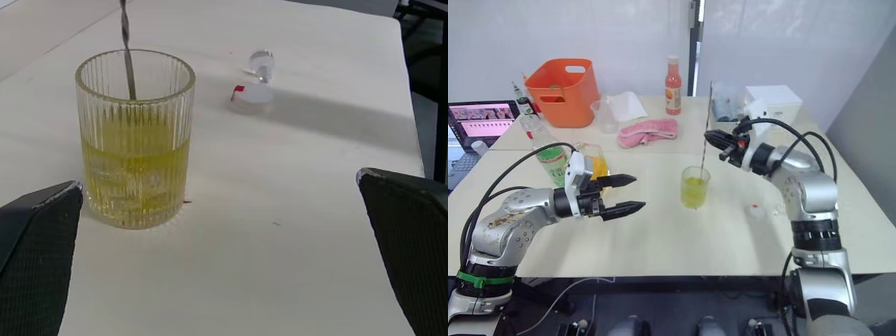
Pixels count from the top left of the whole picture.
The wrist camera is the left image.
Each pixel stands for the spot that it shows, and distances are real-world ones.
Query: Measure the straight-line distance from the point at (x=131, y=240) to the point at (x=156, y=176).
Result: Around 4.5 centimeters, point to point.
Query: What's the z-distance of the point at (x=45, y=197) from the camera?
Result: Approximately 8.1 centimeters.
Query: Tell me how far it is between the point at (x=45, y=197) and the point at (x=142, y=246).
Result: It's about 17.7 centimeters.
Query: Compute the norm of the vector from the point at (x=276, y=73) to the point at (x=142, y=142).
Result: Roughly 27.6 centimeters.
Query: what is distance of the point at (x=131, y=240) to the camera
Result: Looks like 25.4 centimeters.
